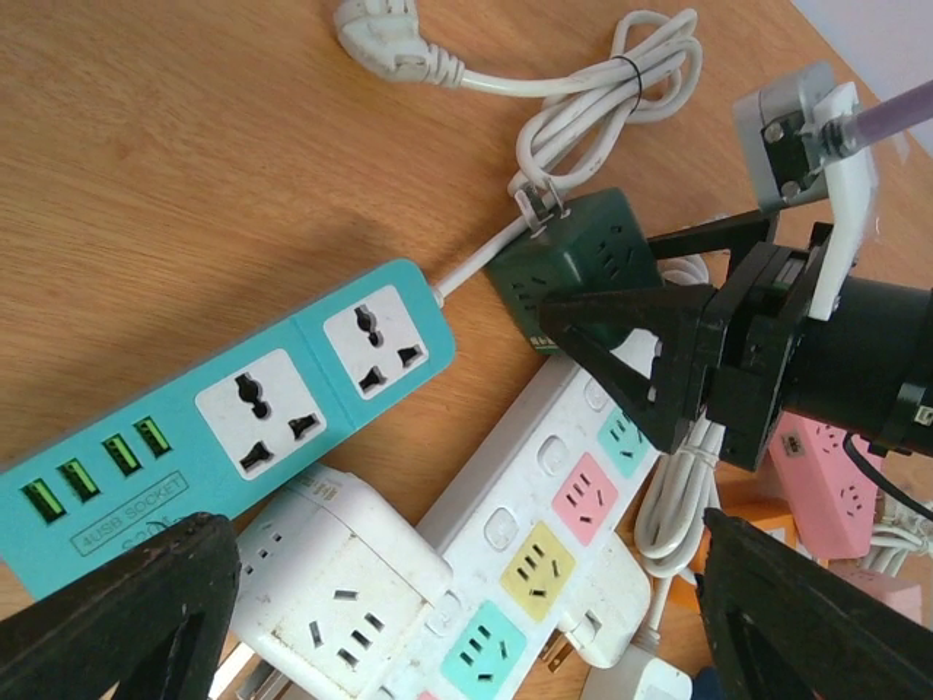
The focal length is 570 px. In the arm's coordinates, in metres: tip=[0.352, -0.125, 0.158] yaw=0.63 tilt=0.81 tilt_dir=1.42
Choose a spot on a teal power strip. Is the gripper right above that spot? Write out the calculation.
Teal power strip: pixel (231, 429)
Going straight down, the gripper lands at: (259, 470)
Gap right in the picture ≈ -0.009 m
Gap up in the picture ≈ 0.014 m
Picture right, in the arm's axes = (cos(yaw), sin(yaw)) = (cos(0.63), sin(0.63)) = (0.808, 0.589)
Picture up, in the arm's axes = (-sin(yaw), cos(yaw)) = (-0.589, 0.808)
Move = gap right × picture right + gap up × picture up = -0.009 × (0.808, 0.589) + 0.014 × (-0.589, 0.808) = (-0.016, 0.006) m
Target = tip + move = (0.352, -0.125) + (-0.016, 0.006) = (0.336, -0.119) m
Distance to move = √((-0.016)² + 0.006²) = 0.017 m
Lined up (within 0.02 m)? 0.017 < 0.02, so yes
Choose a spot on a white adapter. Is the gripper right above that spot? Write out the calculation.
White adapter: pixel (341, 582)
Going straight down, the gripper lands at: (259, 470)
Gap right in the picture ≈ 0.019 m
Gap up in the picture ≈ -0.033 m
Picture right, in the arm's axes = (cos(yaw), sin(yaw)) = (cos(0.63), sin(0.63)) = (0.808, 0.589)
Picture up, in the arm's axes = (-sin(yaw), cos(yaw)) = (-0.589, 0.808)
Move = gap right × picture right + gap up × picture up = 0.019 × (0.808, 0.589) + (-0.033) × (-0.589, 0.808) = (0.035, -0.015) m
Target = tip + move = (0.352, -0.125) + (0.035, -0.015) = (0.387, -0.140) m
Distance to move = √(0.035² + (-0.015)²) = 0.038 m
Lined up (within 0.02 m)? 0.038 ≥ 0.02, so no
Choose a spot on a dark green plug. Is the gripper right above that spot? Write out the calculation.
Dark green plug: pixel (594, 248)
Going straight down, the gripper lands at: (259, 470)
Gap right in the picture ≈ 0.128 m
Gap up in the picture ≈ 0.090 m
Picture right, in the arm's axes = (cos(yaw), sin(yaw)) = (cos(0.63), sin(0.63)) = (0.808, 0.589)
Picture up, in the arm's axes = (-sin(yaw), cos(yaw)) = (-0.589, 0.808)
Move = gap right × picture right + gap up × picture up = 0.128 × (0.808, 0.589) + 0.090 × (-0.589, 0.808) = (0.050, 0.148) m
Target = tip + move = (0.352, -0.125) + (0.050, 0.148) = (0.402, 0.023) m
Distance to move = √(0.050² + 0.148²) = 0.156 m
Lined up (within 0.02 m)? 0.156 ≥ 0.02, so no
